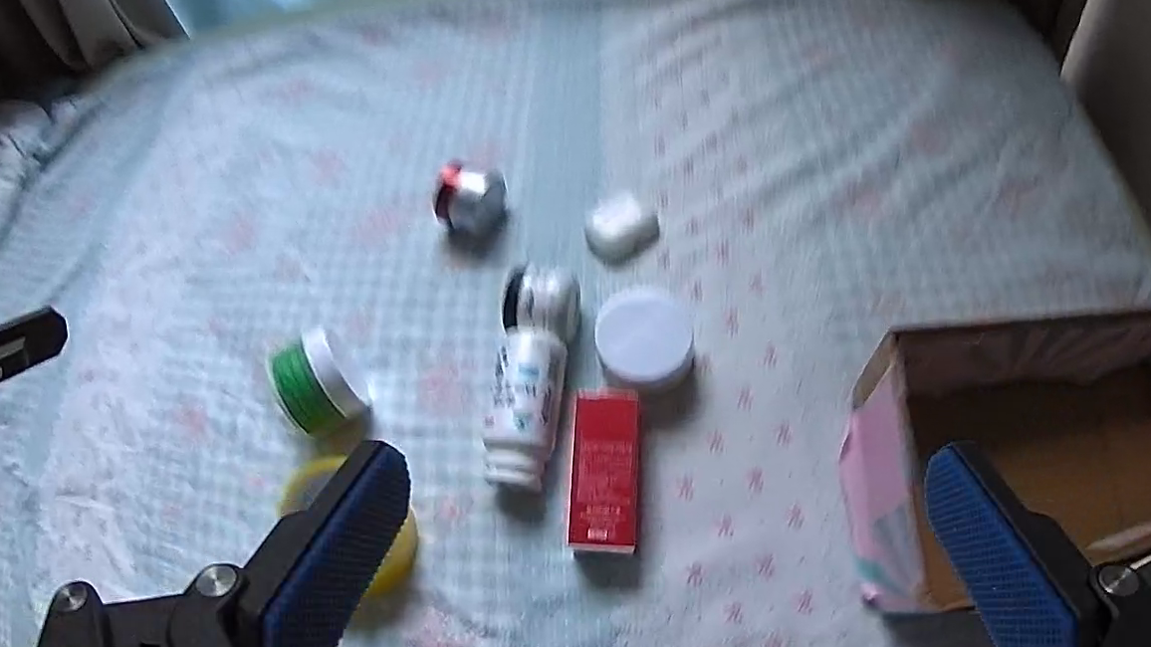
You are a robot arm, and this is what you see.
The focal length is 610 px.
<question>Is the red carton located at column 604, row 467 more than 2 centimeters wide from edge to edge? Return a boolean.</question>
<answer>True</answer>
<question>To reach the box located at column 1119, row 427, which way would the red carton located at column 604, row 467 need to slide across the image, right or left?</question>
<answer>right</answer>
